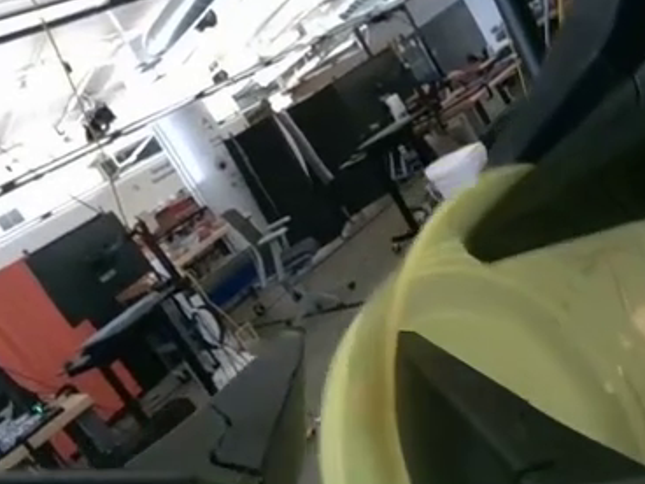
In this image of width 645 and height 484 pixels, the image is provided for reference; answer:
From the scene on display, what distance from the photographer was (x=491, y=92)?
464.4 cm

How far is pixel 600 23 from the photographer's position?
126mm

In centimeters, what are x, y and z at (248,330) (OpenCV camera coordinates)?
(-54.0, 63.7, 405.3)

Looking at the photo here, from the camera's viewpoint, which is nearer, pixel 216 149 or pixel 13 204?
pixel 13 204

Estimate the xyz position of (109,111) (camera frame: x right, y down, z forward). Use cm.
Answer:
(-198.6, -121.4, 521.7)

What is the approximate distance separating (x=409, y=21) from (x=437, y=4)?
289 millimetres

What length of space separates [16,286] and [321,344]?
2.16 m

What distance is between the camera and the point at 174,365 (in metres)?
3.58

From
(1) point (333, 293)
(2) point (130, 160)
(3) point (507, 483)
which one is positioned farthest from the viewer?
(2) point (130, 160)

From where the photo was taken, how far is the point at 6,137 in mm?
4734

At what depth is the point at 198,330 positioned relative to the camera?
339.3cm

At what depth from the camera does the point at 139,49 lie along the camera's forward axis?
5.25 meters

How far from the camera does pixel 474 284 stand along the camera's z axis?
0.13 metres

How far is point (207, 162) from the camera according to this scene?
5594 millimetres

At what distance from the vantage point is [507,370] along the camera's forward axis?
0.13 m

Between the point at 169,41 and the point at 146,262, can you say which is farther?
the point at 169,41

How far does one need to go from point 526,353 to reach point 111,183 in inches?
211.59

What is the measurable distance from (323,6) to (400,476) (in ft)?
19.28

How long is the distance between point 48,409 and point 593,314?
2.82m

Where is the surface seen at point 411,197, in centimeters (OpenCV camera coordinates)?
(71.4, -36.2, 468.6)

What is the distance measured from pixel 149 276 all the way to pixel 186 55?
311.2cm

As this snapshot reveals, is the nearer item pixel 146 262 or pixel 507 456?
pixel 507 456

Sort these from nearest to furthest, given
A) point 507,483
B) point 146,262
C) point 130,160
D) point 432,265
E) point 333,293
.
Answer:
point 507,483 → point 432,265 → point 146,262 → point 333,293 → point 130,160
